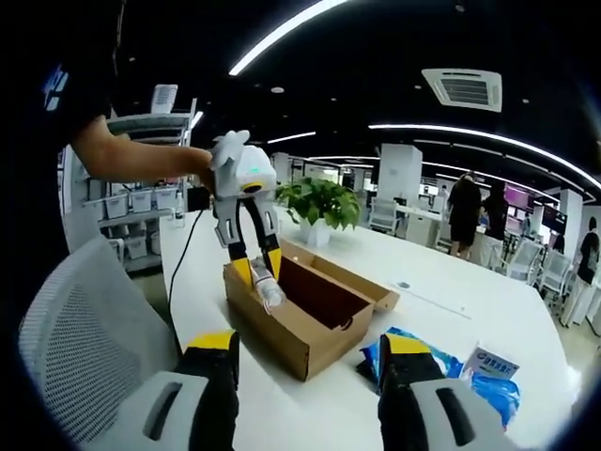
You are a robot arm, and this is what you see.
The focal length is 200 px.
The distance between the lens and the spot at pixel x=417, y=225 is 288.3 cm.
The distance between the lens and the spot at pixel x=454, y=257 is 87.5 cm.
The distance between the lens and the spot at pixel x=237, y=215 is 26.0 cm.
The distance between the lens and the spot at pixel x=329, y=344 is 25.2 cm.
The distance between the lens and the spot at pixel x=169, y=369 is 21.2 cm.
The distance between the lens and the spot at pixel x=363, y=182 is 570.3 cm.
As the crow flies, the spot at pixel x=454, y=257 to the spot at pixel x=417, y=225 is 225.6 cm.
